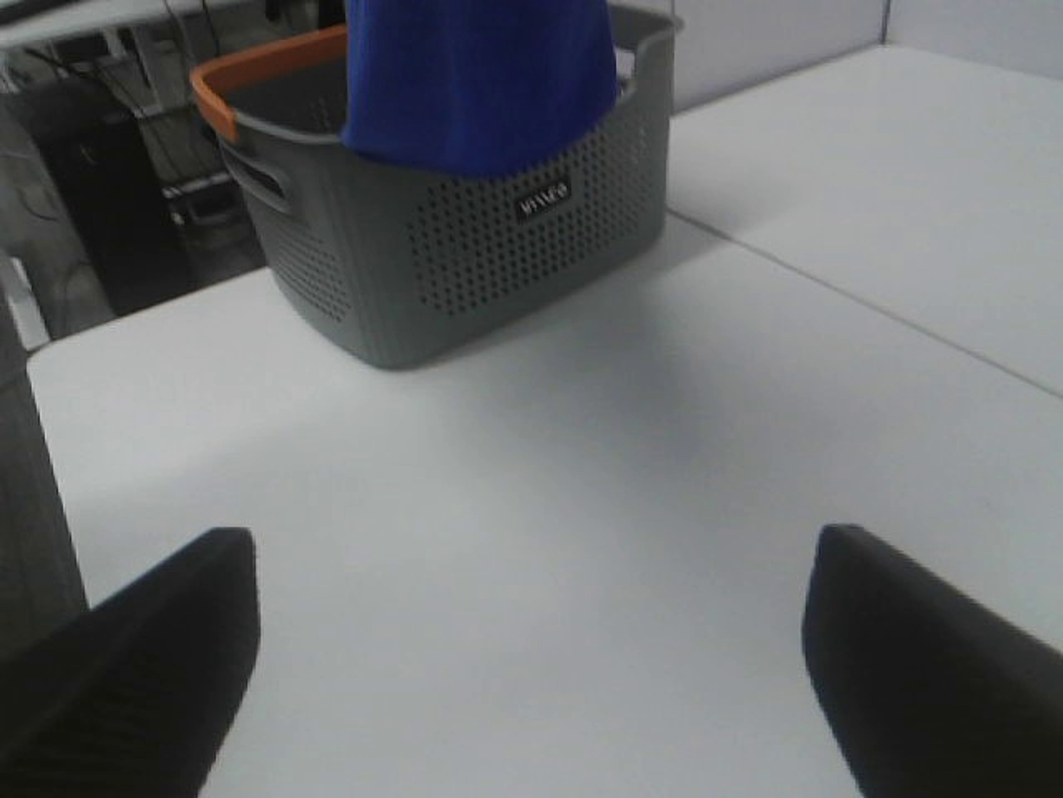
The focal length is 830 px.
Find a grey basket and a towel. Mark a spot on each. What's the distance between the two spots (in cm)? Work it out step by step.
Grey basket: pixel (500, 233), depth ≈ 62.8 cm
Towel: pixel (474, 75), depth ≈ 44.8 cm
Difference in the image plane ≈ 5.5 cm
Depth difference = 62.8 − 44.8 = 18.0 cm
Distance = √(difference in the image plane² + depth difference²) = √(5.5² + 18.0²) = 18.8 cm
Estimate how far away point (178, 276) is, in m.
2.20
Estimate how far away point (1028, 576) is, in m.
0.44
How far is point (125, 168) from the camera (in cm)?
201.8
